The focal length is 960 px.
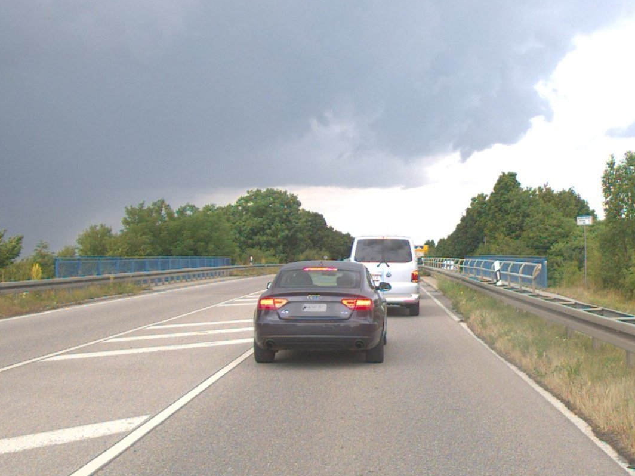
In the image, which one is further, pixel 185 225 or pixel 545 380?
pixel 185 225

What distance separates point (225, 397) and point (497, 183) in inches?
2610

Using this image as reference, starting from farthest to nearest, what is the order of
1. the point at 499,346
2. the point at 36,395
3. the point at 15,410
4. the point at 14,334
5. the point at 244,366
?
the point at 14,334, the point at 499,346, the point at 244,366, the point at 36,395, the point at 15,410

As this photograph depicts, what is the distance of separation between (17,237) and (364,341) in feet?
82.1

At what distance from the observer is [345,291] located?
12870mm

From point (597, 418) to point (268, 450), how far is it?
120 inches

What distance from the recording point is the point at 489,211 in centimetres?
7388

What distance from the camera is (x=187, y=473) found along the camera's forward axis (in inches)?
275

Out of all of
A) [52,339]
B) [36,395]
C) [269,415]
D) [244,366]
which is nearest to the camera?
[269,415]

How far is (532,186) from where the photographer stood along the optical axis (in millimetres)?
71347

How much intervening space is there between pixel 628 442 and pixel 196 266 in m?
50.8

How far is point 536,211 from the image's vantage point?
7091 centimetres

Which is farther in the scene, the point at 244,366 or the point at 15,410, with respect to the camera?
the point at 244,366

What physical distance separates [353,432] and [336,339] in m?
4.52

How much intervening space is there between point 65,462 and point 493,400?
449 centimetres

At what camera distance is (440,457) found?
24.1 ft

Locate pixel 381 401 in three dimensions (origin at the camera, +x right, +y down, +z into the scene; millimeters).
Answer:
(669, 1619, 10002)

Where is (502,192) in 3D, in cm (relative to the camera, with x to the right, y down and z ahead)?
(1426, -336, 7328)

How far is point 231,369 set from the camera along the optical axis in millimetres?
13006

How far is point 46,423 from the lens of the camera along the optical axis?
9.00m

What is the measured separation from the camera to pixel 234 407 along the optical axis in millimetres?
9747

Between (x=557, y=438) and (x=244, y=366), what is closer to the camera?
(x=557, y=438)

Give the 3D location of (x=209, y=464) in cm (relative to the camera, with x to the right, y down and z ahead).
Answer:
(-79, 160, 719)
